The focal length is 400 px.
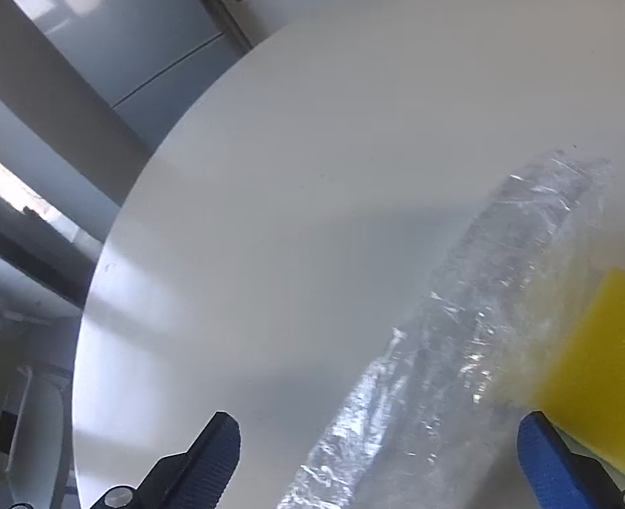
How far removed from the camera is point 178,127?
389 mm

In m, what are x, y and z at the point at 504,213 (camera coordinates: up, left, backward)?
(0.013, -0.052, -0.101)

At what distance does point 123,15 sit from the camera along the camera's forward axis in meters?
0.88

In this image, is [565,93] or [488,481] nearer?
[488,481]

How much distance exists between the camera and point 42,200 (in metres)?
1.44

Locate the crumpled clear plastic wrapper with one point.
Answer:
(438, 366)

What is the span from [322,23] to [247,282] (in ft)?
1.04

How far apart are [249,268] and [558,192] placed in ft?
0.52

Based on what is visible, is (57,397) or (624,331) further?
(57,397)

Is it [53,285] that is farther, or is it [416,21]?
[53,285]

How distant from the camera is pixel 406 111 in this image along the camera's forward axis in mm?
225

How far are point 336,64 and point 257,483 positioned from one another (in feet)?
0.97

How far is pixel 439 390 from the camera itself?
0.09 metres

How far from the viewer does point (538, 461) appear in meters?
0.08

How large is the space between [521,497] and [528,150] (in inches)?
5.99

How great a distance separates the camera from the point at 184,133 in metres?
0.37

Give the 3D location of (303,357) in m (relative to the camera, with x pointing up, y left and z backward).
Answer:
(-0.043, 0.004, -0.166)

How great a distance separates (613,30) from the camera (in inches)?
7.49
